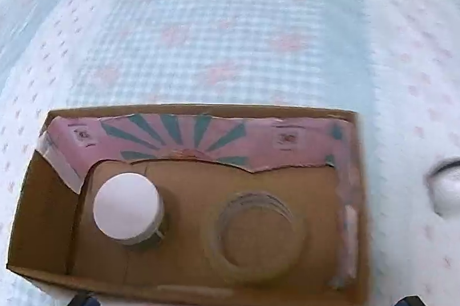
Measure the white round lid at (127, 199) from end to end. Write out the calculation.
Actual size ≈ 7.1 cm
Edge pixels: (127, 172), (127, 243)
Apparent size = 243 - 172 = 71 px
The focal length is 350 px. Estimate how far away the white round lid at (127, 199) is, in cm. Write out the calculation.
Depth = focal length · actual size / apparent size = 350 · 7.1 / 71 = 35.0 cm
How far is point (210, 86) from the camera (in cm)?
43.0
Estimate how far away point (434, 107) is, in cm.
38.2
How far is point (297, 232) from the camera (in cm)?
36.1
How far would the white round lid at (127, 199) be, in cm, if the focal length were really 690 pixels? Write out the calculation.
Depth = focal length · actual size / apparent size = 690 · 7.1 / 71 = 69.0 cm
